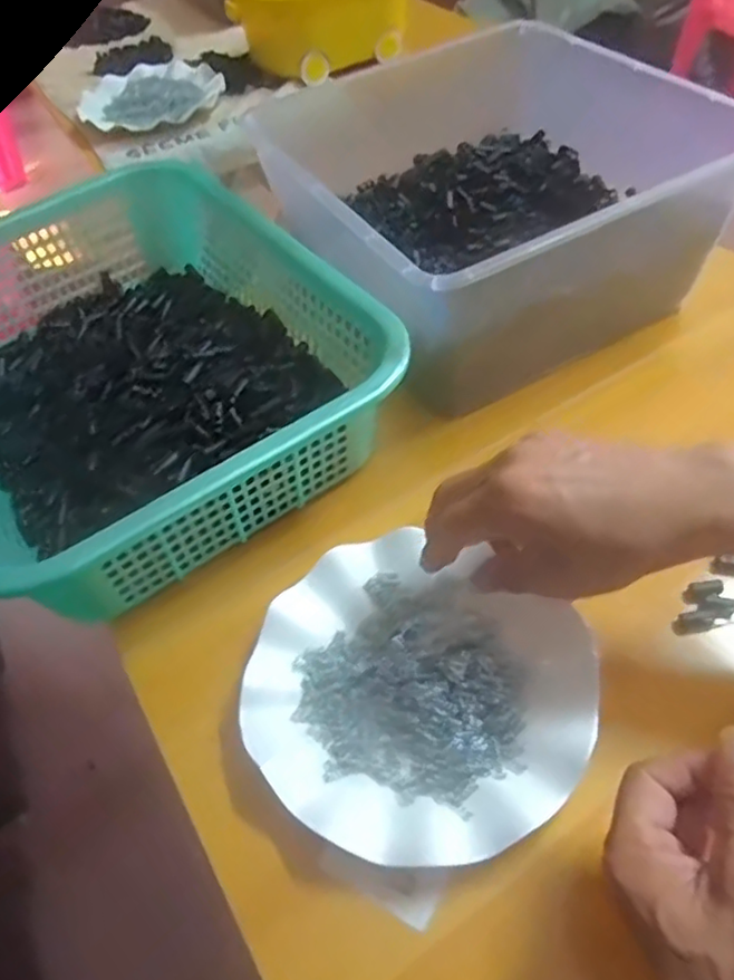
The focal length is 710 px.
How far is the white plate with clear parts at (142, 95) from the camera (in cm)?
91.6
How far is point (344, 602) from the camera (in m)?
0.377
